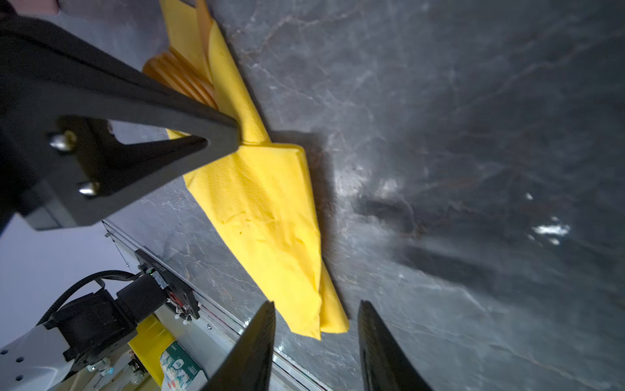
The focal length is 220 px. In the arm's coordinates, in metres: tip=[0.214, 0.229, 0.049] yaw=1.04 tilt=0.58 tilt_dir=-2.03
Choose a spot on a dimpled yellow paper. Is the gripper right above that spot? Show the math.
Dimpled yellow paper: at (252, 190)
Going straight down, the gripper lands at: (350, 254)
Offset right in the image: about -0.059 m
Offset up in the image: about 0.027 m
Image right, in the arm's axes = (cos(yaw), sin(yaw)) = (cos(1.04), sin(1.04)) = (0.506, 0.862)
Image up, in the arm's axes = (-sin(yaw), cos(yaw)) = (-0.862, 0.506)
Move = offset right * image right + offset up * image up = -0.059 * (0.506, 0.862) + 0.027 * (-0.862, 0.506) = (-0.053, -0.037) m
Goal = tip + move = (0.214, 0.229) + (-0.053, -0.037) = (0.161, 0.192) m
Length of the move = sqrt((-0.053)^2 + (-0.037)^2) = 0.065 m
Lined up (within 0.02 m)? 0.065 >= 0.02, so no
